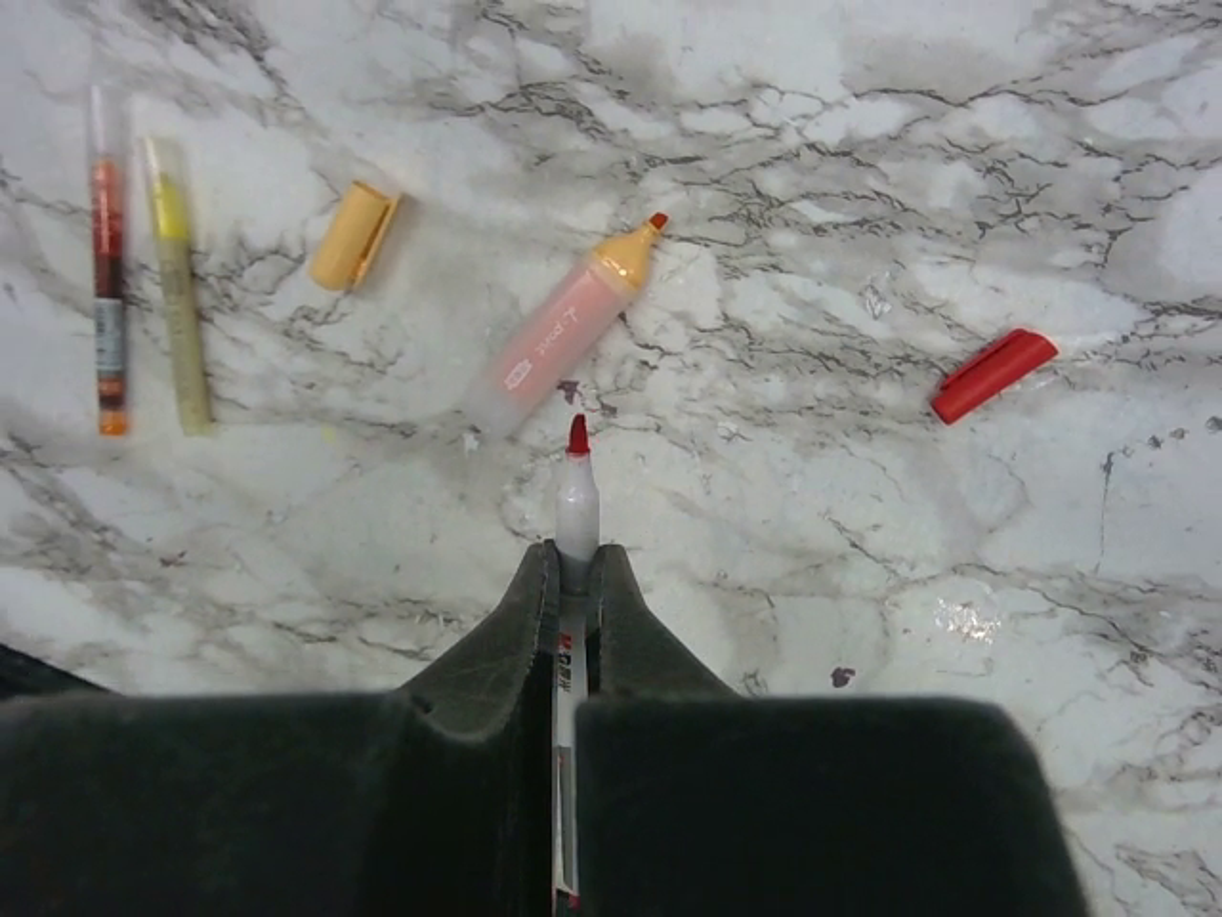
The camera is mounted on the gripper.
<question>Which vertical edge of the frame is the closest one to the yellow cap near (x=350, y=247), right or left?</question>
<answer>Left</answer>
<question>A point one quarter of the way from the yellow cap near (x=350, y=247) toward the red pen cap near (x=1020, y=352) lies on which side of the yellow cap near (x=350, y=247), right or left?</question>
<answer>Right</answer>
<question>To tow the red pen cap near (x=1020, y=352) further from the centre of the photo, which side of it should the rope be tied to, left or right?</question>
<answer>Right</answer>
